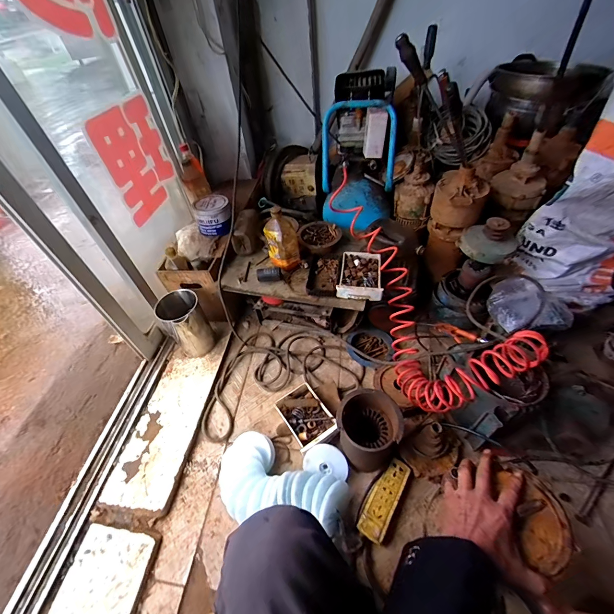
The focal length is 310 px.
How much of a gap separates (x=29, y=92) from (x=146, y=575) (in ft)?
3.73

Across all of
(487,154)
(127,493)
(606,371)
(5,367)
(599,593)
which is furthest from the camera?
(487,154)

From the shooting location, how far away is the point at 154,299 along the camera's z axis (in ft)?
3.44

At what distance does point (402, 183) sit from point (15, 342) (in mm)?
1601

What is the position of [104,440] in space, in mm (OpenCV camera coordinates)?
(-612, 403, 925)

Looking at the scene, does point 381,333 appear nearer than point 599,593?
No

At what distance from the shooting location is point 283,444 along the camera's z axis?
2.879ft

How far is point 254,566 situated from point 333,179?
4.427ft

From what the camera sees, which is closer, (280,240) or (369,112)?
(280,240)

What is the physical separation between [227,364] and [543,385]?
912 mm

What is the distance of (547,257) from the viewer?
102.4 centimetres

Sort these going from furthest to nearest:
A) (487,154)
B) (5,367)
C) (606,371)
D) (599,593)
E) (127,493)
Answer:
(487,154), (5,367), (606,371), (127,493), (599,593)

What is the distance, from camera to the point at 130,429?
94.6 cm

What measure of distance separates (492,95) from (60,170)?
1.86 m

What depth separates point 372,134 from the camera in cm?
112.7

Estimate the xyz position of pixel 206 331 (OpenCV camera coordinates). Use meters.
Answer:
(-0.360, 0.089, 1.099)

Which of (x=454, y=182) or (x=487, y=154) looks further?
(x=487, y=154)

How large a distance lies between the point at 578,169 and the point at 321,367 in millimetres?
975

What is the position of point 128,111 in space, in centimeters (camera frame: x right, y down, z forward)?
(-53.9, -58.9, 92.3)

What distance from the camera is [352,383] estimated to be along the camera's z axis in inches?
38.84

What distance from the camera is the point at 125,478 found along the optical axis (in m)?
0.86

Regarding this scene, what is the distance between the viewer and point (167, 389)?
3.384ft

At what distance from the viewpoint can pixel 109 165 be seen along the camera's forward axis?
85.8 centimetres
